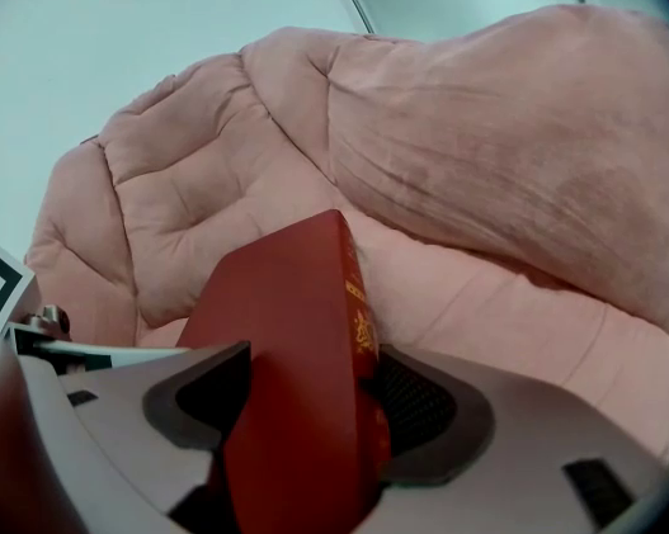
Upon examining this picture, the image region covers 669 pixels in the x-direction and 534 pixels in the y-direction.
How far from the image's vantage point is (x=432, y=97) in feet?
0.280

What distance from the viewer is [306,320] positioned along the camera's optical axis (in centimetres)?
9.8

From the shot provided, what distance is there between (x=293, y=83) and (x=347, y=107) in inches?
5.85

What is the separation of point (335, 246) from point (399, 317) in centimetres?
6.7

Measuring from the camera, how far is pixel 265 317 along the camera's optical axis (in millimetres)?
106

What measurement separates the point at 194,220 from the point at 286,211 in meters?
0.164

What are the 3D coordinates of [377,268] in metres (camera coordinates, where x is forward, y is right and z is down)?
(0.169, 0.038, 0.001)

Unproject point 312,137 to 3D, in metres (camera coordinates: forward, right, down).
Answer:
(0.249, -0.029, -0.194)

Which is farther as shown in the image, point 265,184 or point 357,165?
point 265,184

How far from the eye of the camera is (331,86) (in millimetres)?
186

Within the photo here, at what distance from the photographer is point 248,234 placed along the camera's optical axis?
0.249 meters

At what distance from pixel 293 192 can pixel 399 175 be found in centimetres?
17.0

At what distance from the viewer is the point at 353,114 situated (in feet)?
0.513

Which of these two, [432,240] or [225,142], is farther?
[225,142]

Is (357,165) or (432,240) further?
(357,165)

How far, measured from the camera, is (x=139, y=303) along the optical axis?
7.72 inches

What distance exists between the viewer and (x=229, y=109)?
0.255m

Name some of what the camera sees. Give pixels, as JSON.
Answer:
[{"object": "book", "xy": [293, 402]}]
